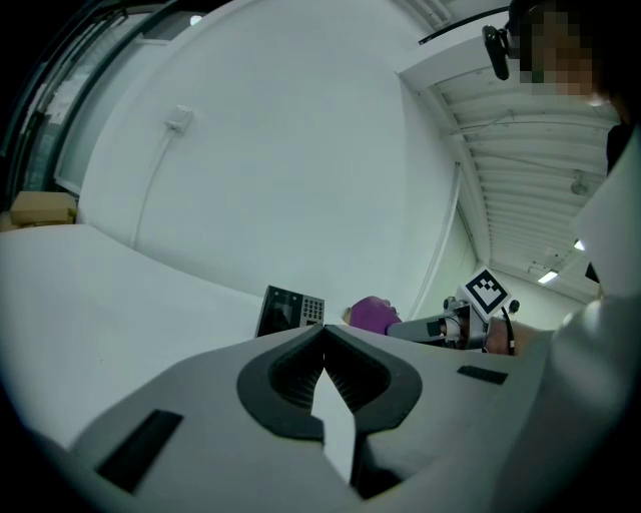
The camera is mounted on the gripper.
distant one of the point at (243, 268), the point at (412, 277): the point at (412, 277)
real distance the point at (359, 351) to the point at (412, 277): 53.2 in
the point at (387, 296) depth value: 41.4 in
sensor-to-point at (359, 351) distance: 2.7 in
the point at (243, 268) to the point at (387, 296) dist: 38.1 in
